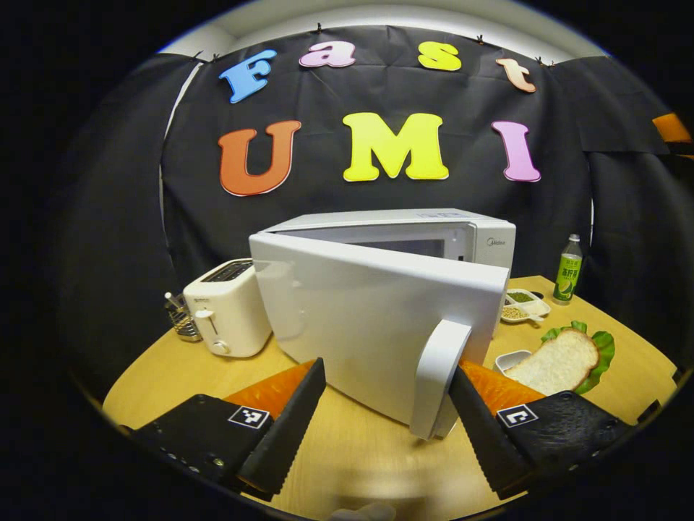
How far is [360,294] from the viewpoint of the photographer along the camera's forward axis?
6.77 inches

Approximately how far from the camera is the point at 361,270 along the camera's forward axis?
0.538 feet

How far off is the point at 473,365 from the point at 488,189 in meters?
0.777

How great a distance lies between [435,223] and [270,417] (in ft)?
1.076

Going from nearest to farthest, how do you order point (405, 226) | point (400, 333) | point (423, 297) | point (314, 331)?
1. point (423, 297)
2. point (400, 333)
3. point (314, 331)
4. point (405, 226)

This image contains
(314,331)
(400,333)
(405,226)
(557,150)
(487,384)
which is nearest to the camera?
(487,384)

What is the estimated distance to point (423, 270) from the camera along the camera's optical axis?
0.433 feet

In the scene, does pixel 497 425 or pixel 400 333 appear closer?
pixel 497 425

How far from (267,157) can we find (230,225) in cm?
28.0

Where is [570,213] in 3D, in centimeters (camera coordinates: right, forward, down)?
(88.6, 58.6, -23.2)

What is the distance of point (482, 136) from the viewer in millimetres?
617

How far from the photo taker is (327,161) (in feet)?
2.232

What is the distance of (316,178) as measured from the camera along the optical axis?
2.272 ft

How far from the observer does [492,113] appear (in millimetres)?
575

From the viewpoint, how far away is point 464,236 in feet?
1.053

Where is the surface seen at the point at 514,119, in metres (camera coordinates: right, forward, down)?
(0.599, 0.543, -0.634)

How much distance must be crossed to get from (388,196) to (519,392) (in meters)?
0.713

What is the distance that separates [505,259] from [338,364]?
29.6cm

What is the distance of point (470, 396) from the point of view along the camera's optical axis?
0.266 feet

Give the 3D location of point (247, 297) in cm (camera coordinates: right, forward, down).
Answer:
(-18.1, 38.5, 7.2)

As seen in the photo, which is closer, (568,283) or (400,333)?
(400,333)

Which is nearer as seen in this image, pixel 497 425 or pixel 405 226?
pixel 497 425

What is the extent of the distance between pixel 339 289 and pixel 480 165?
0.772 metres
